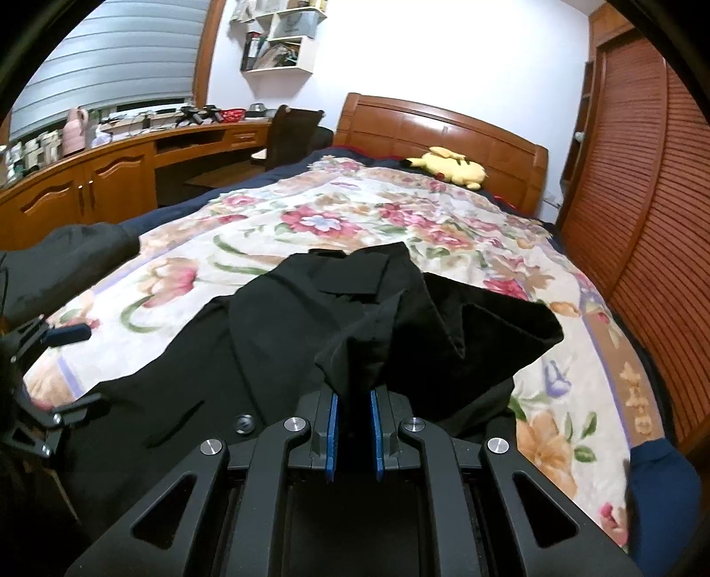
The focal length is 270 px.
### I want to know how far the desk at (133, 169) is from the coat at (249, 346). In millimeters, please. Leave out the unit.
1157

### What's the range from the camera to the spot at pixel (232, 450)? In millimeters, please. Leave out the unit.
66

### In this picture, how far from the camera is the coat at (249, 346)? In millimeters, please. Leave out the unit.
315

